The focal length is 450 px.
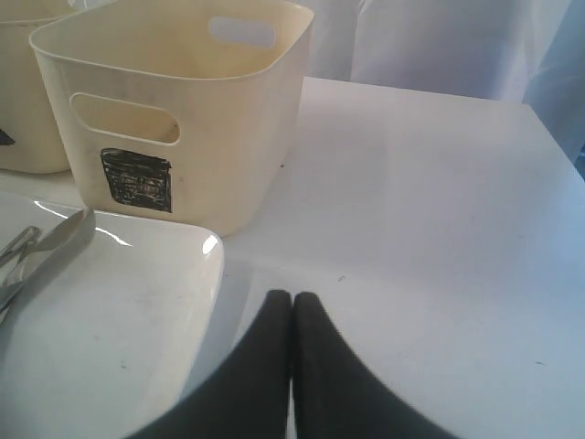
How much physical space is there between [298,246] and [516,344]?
0.583 ft

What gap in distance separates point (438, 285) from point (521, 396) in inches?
3.83

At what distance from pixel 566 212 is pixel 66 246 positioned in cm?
45.9

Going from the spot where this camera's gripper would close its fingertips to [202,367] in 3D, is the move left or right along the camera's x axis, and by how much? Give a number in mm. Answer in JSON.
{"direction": "left", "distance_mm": 56}

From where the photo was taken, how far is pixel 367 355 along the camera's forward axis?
0.30 meters

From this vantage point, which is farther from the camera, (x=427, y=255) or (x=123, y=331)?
(x=427, y=255)

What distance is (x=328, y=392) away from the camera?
0.235ft

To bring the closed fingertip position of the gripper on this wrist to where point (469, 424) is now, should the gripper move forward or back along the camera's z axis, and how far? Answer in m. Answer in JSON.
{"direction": "forward", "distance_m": 0.147}

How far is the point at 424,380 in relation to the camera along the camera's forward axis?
0.29m

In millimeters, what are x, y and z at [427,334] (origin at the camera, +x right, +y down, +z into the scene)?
(96, 95, 320)

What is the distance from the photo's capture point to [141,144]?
324 millimetres

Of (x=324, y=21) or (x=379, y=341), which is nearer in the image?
(x=379, y=341)

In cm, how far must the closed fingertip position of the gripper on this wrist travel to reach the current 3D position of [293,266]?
24.9

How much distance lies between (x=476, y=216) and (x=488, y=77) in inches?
14.42

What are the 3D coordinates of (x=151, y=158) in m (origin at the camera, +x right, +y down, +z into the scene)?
(-0.103, -0.030, 0.330)

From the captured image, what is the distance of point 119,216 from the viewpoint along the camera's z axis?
1.187 ft

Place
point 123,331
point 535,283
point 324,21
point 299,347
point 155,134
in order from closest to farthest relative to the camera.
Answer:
point 299,347
point 123,331
point 535,283
point 155,134
point 324,21

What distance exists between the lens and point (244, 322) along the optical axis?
0.32m

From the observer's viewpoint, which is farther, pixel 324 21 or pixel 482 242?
pixel 324 21

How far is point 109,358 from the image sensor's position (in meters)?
0.28

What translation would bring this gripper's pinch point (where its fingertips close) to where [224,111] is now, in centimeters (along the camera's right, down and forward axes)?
(-4.4, -9.1, 17.9)

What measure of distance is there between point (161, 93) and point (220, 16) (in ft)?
0.76

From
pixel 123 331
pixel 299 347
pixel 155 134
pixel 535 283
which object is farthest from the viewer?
pixel 155 134

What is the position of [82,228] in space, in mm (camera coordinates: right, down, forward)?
(-162, 22, 352)

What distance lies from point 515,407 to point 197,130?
0.878ft

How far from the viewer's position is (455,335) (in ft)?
1.05

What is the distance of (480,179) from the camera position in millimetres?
498
